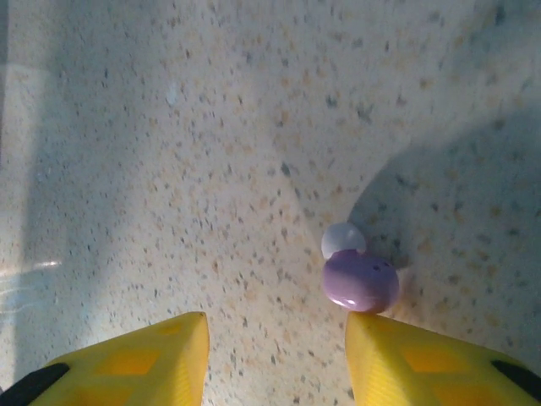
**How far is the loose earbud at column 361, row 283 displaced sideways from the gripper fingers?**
Right: 0.022 metres

